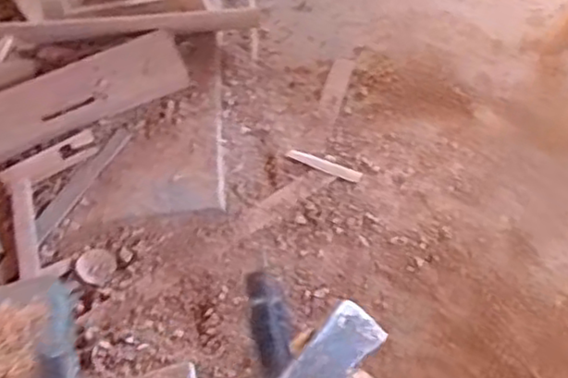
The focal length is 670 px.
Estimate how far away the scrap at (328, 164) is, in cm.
172.9
